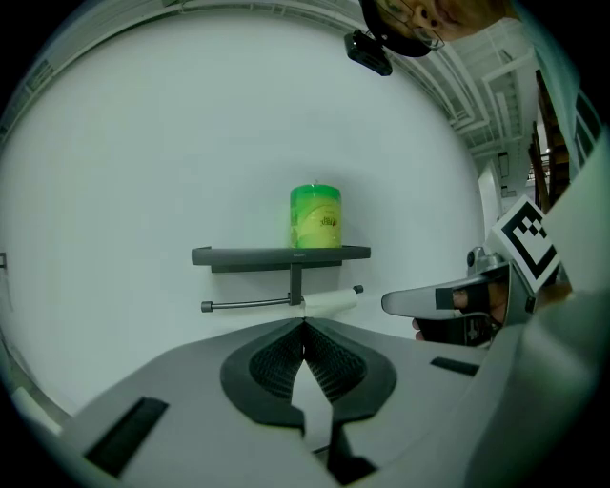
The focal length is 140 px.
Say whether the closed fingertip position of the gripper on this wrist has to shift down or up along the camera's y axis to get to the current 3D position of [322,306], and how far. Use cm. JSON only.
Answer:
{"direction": "down", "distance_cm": 4.9}

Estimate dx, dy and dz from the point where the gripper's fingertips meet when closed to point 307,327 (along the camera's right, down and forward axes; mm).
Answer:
(-6, 5, -17)

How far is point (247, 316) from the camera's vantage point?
26.1 cm

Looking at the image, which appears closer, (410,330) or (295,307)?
(295,307)

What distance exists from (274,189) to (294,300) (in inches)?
8.56

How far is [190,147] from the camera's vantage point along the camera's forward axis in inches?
8.44

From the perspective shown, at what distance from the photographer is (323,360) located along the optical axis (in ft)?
0.25

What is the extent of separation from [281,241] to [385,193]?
0.35 metres

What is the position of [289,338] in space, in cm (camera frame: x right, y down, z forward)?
(-1.0, 5.8, 7.9)

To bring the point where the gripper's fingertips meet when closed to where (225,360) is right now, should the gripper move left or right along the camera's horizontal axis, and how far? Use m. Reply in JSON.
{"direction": "left", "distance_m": 0.043}

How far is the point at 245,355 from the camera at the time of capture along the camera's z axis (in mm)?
53

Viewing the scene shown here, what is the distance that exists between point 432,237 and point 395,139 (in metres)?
0.43

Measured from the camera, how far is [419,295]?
10.4cm

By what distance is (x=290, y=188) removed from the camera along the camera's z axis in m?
0.29

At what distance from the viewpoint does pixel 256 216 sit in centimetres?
27.0

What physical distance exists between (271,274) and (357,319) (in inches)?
10.63

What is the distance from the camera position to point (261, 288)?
27.4cm

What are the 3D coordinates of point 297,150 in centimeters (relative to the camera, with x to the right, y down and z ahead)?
(-1.6, -21.8, 29.6)

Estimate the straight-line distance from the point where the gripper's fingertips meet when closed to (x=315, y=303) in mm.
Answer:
119

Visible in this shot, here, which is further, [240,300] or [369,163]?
[369,163]

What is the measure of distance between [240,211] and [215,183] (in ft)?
0.25

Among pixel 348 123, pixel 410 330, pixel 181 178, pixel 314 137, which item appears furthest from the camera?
pixel 410 330

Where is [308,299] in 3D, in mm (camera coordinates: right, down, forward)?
(5, 88, 220)

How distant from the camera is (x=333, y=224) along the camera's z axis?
0.23 m

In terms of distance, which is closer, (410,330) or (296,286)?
(296,286)

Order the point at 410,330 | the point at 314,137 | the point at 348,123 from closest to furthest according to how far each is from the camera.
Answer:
1. the point at 314,137
2. the point at 348,123
3. the point at 410,330

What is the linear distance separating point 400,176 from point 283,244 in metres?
0.47
